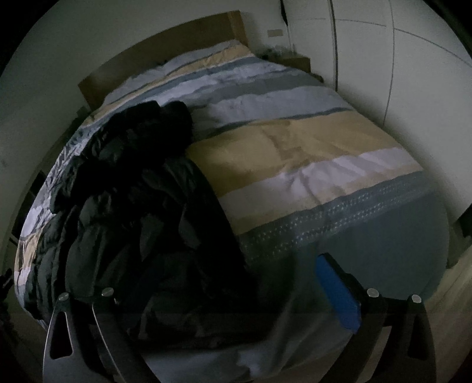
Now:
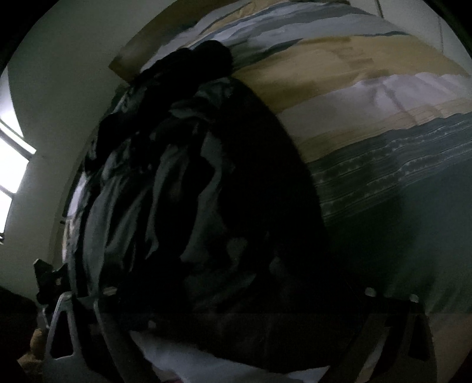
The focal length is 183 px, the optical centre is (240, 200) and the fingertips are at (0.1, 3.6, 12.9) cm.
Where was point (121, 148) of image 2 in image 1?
[101, 200]
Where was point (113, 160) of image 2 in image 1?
[95, 209]
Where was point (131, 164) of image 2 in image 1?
[115, 220]
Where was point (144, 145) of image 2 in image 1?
[125, 203]
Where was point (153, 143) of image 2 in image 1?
[134, 205]
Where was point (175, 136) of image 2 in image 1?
[151, 207]
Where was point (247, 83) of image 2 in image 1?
[203, 168]
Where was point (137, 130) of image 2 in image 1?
[114, 186]
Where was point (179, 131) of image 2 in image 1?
[155, 204]
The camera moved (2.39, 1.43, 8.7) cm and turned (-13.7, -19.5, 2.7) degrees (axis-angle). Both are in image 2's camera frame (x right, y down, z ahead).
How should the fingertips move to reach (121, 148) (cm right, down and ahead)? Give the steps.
Match in image 1: (101, 200)
Lens distortion: too large to triangulate
Depth ≈ 21.1 cm
Right of the camera ≈ -16.8 cm
Down from the camera ≈ -7.3 cm
Offset = (right, down, depth) - fingertips = (-16.8, -7.3, 21.1) - (0.1, 3.6, 12.9) = (-16.9, -10.9, 8.2) cm
Between the fingers? no
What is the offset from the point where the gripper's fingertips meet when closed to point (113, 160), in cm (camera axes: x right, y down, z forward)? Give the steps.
Match in image 1: (95, 209)
Lens distortion: too large to triangulate
Depth ≈ 20.6 cm
Right of the camera ≈ -17.7 cm
Down from the camera ≈ -5.6 cm
Offset = (right, down, depth) - fingertips = (-17.7, -5.6, 20.6) - (0.1, 3.6, 12.9) = (-17.8, -9.2, 7.7) cm
Between the fingers? no
